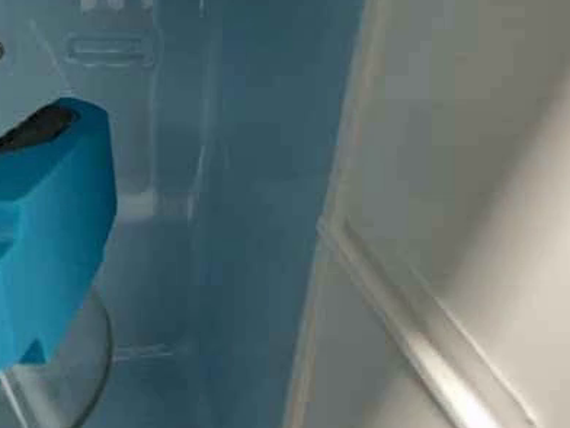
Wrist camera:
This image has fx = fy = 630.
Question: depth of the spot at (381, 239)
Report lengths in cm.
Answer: 12.6 centimeters.

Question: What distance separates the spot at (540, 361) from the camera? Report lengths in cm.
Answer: 9.2 centimeters.

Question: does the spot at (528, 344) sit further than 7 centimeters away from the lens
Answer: Yes.

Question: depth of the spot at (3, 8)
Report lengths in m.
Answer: 0.231 meters.

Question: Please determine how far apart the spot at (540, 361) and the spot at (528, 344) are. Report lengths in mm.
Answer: 3 millimeters.

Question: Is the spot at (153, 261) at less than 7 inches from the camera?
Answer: No.

